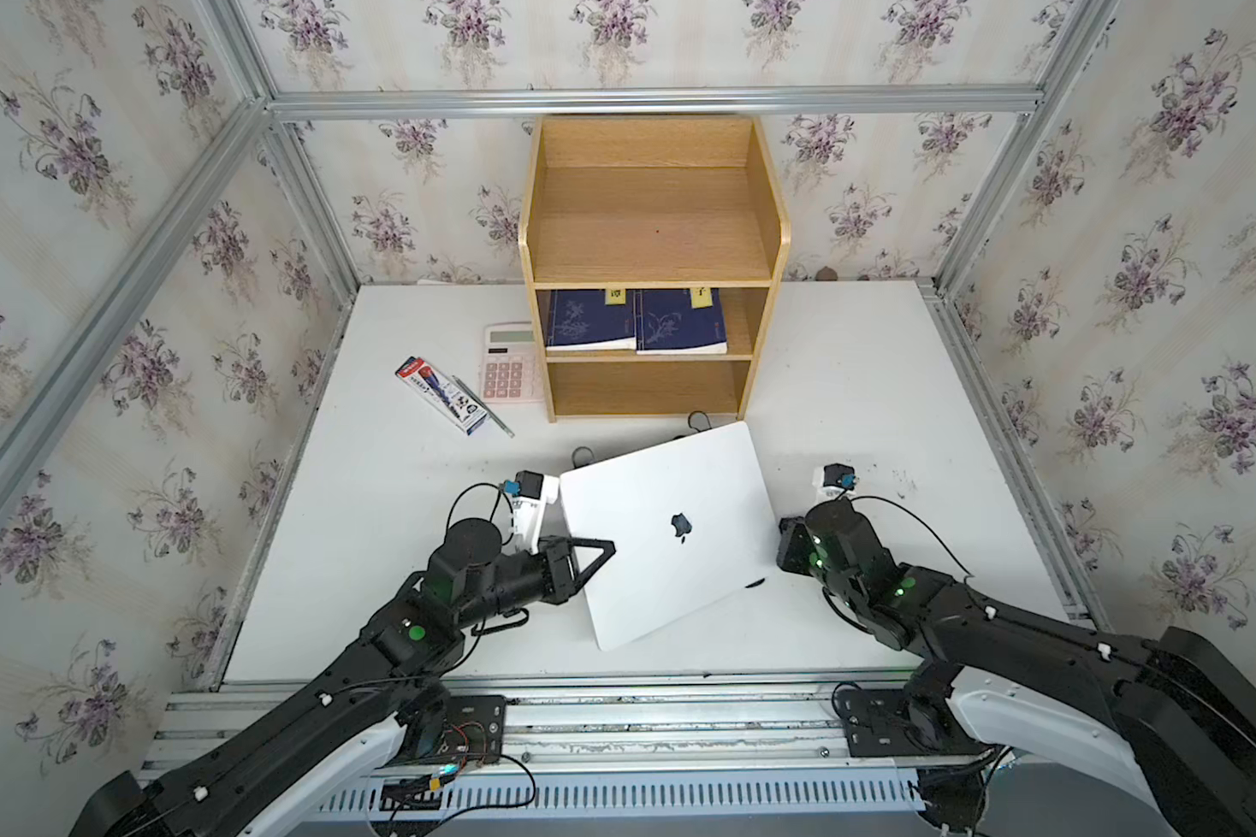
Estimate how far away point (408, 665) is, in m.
0.572
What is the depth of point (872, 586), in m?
0.668
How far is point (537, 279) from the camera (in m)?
0.783
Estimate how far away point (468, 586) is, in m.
0.611
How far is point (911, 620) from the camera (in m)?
0.606
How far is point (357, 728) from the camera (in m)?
0.545
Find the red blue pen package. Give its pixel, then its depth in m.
(454, 405), 1.030 m
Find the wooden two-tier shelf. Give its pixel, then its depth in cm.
(653, 259), 80.2 cm
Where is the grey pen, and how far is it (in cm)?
(459, 382), 107.5 cm
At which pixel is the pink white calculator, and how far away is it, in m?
(510, 363), 1.081 m
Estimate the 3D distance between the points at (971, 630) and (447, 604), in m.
0.487
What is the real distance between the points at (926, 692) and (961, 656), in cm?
10.2
